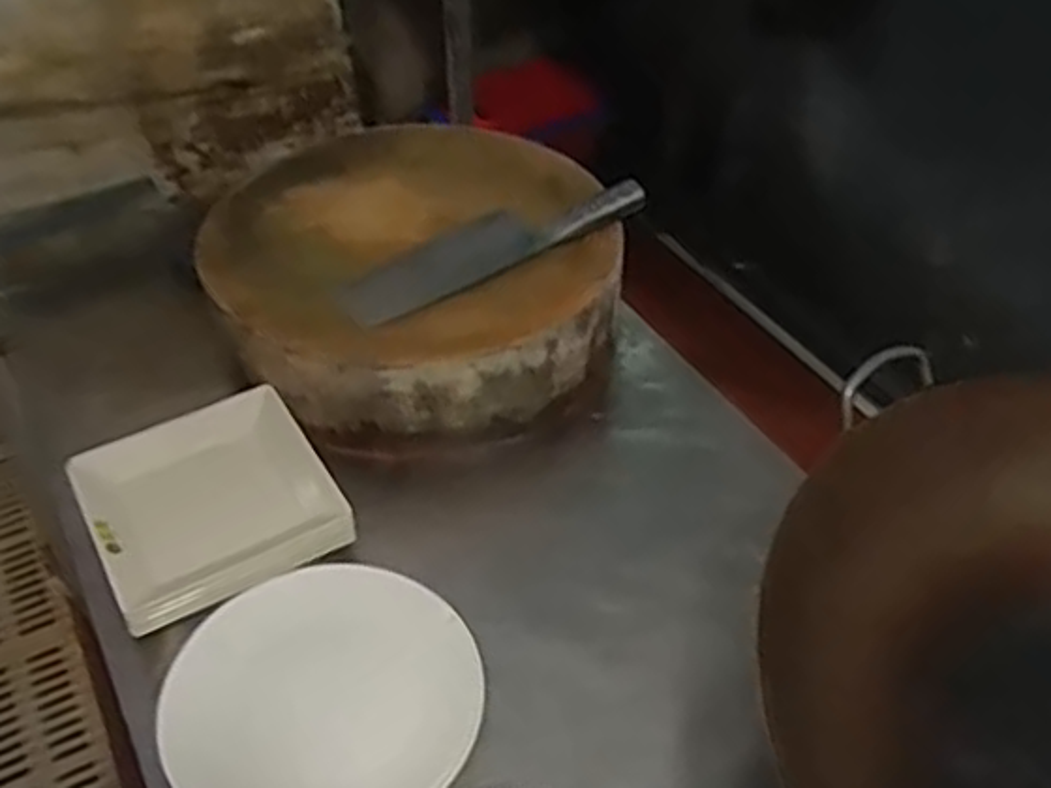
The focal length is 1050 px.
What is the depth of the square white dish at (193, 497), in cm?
89.5
